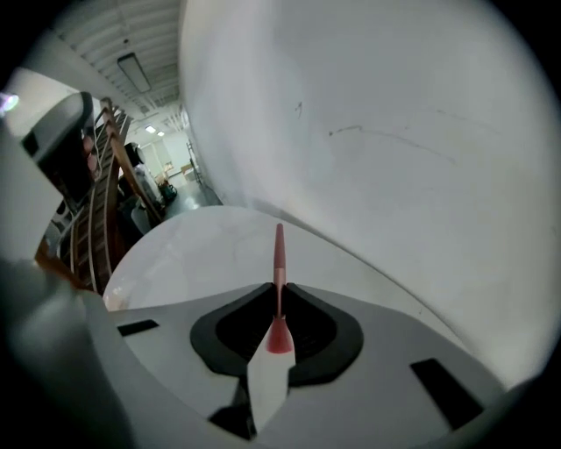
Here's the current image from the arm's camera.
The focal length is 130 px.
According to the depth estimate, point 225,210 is thirty-nine centimetres from the camera.
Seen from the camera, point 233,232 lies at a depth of thirty centimetres.
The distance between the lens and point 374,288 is fifteen centimetres.
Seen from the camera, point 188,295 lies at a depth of nineteen centimetres.
